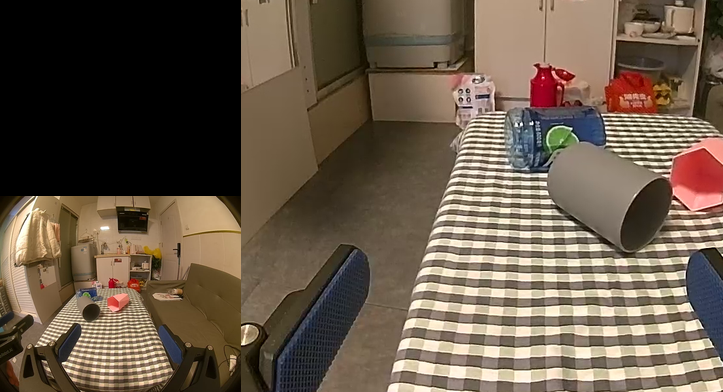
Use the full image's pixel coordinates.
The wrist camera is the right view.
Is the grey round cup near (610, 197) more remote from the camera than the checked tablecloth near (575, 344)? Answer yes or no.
yes
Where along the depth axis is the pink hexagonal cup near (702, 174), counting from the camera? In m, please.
That's 0.38 metres.
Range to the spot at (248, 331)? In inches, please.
It's roughly 3 inches from the lens.
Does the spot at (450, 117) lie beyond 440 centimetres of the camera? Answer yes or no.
no
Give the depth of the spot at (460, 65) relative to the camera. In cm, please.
Looks like 198 centimetres.
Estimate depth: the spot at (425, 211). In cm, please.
135 centimetres from the camera.
